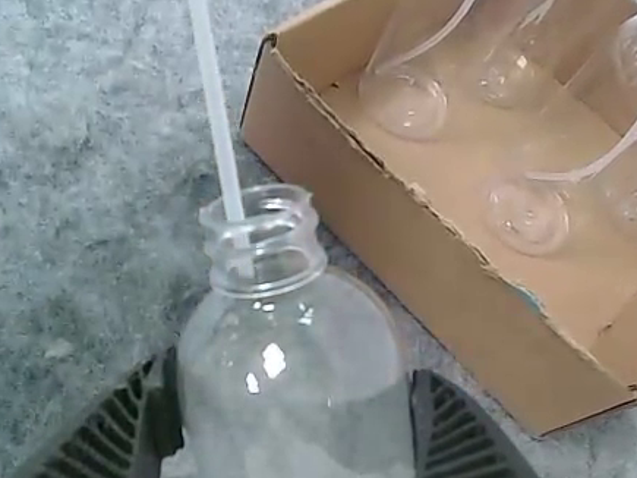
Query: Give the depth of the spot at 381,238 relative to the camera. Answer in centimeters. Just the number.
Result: 24.1
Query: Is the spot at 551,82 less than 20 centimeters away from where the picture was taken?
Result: No
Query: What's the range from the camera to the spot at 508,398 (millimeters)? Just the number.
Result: 242
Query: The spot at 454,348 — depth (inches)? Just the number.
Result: 9.7
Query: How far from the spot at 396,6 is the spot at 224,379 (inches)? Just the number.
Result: 8.1
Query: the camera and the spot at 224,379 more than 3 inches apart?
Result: Yes
